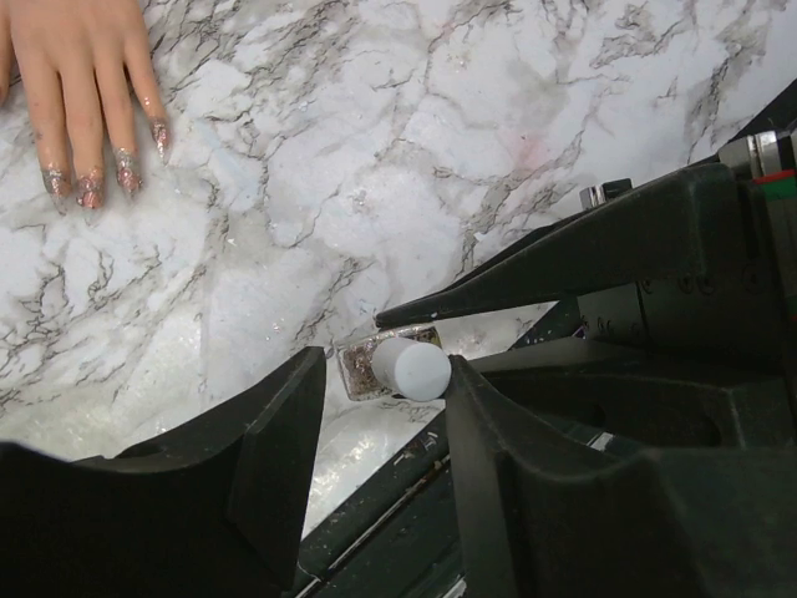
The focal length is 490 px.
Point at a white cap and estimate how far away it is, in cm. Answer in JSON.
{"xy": [414, 368], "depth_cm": 12.4}
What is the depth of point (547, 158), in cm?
35.4
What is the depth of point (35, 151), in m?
0.29
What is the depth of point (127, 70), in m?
0.30
